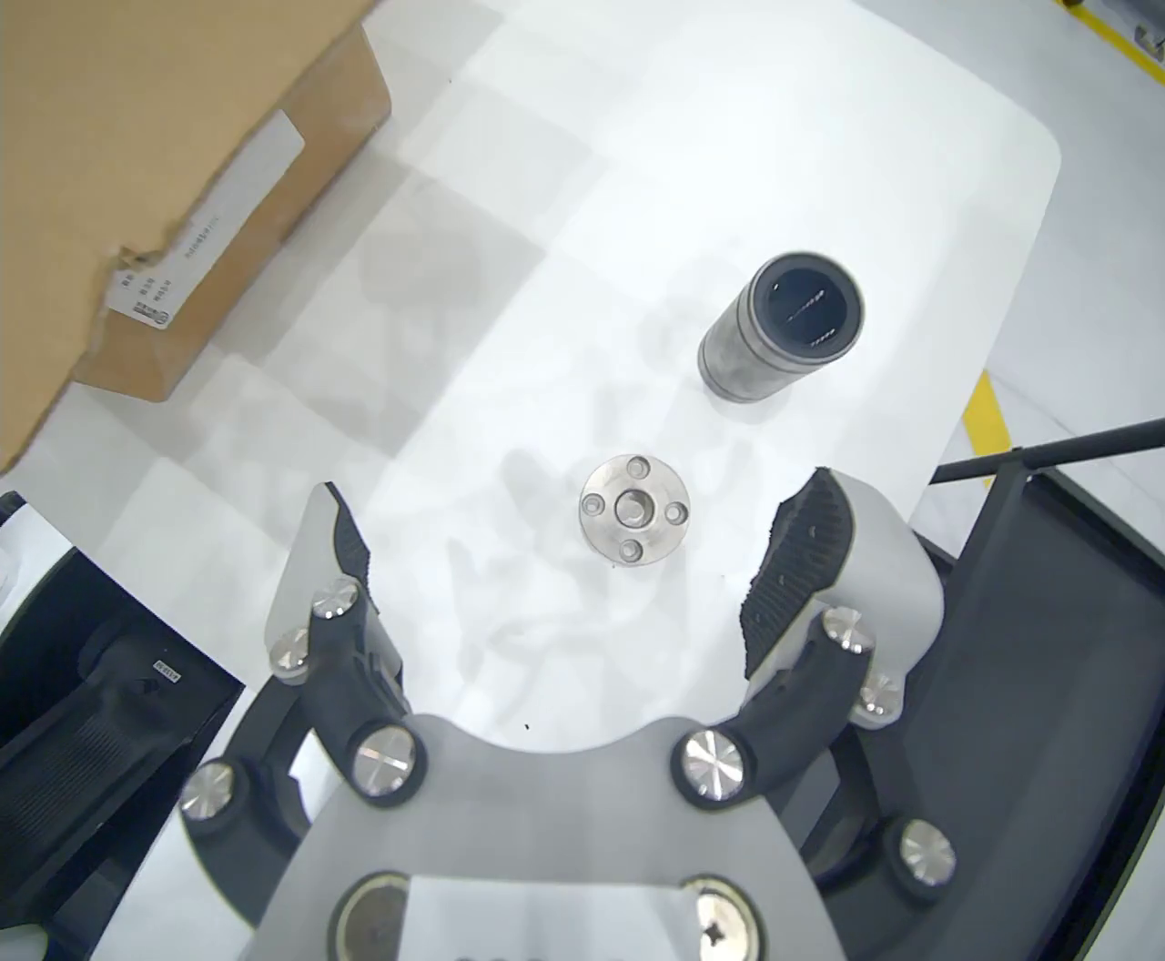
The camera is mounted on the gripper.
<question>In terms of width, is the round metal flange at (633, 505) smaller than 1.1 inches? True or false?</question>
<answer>false</answer>
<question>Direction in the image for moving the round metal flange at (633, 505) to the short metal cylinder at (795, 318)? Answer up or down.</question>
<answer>up</answer>
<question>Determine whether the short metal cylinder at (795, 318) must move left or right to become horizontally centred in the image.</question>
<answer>left</answer>
